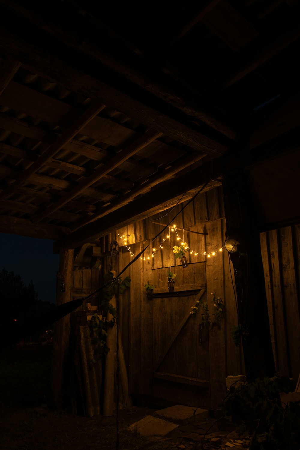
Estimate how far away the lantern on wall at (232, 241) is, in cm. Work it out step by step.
Opposite edges: (232, 230), (232, 253)
Physical size: about 22.2 cm
Size in the image = 253 - 230 = 23 px
Focal length: about 320 px
Depth = focal length * physical size / size in the image = 320 * 22.2 / 23 = 308.9 cm
